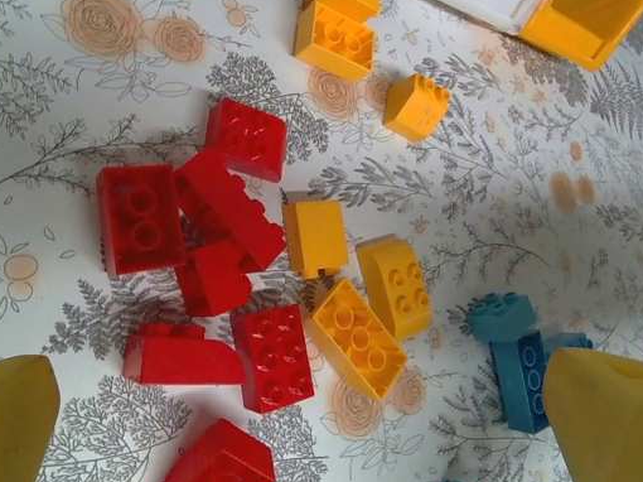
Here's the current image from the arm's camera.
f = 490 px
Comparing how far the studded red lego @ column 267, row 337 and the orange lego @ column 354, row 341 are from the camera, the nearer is the studded red lego.
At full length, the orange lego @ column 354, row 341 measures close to 60 mm.
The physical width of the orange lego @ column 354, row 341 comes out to 36 mm.
